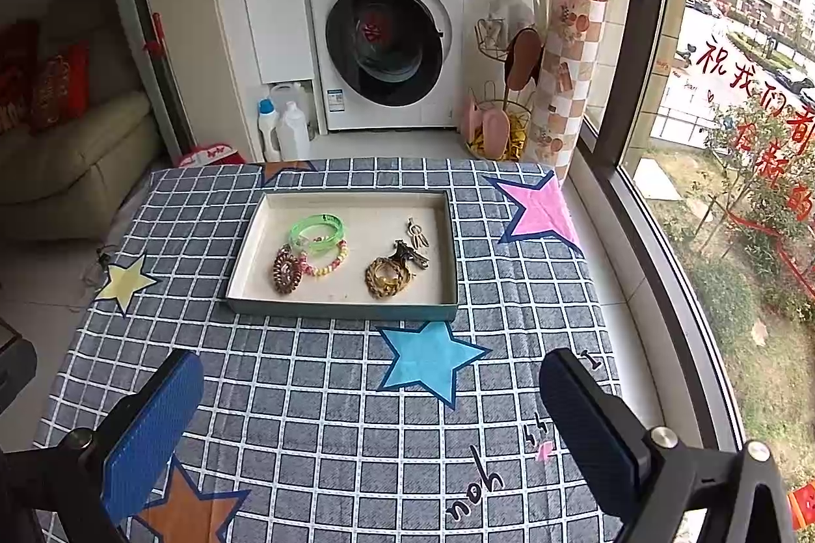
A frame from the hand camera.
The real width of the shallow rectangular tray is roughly 0.30 m.
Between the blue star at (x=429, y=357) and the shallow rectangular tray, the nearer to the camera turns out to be the blue star.
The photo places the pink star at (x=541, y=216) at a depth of 0.59 m.
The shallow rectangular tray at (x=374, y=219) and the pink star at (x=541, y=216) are 0.26 m apart.
